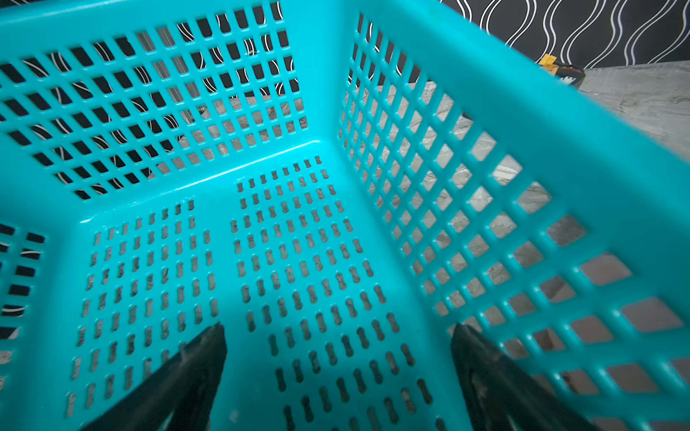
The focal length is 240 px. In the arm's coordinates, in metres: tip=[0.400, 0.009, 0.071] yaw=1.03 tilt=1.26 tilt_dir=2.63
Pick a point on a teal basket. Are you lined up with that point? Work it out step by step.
Teal basket: at (235, 186)
Where the gripper would land if it went straight down: (348, 374)
Offset right in the image ≈ -0.089 m
Offset up in the image ≈ 0.121 m
Image right, in the arm's axes = (cos(yaw), sin(yaw)) = (cos(1.03), sin(1.03)) = (0.515, 0.857)
Image up, in the arm's axes = (-sin(yaw), cos(yaw)) = (-0.857, 0.515)
Move = offset right * image right + offset up * image up = -0.089 * (0.515, 0.857) + 0.121 * (-0.857, 0.515) = (-0.150, -0.014) m
New position = tip + move = (0.400, 0.009) + (-0.150, -0.014) = (0.250, -0.005) m
Length of the move = sqrt((-0.150)^2 + (-0.014)^2) = 0.151 m
Lined up (within 0.02 m)? 0.151 >= 0.02, so no
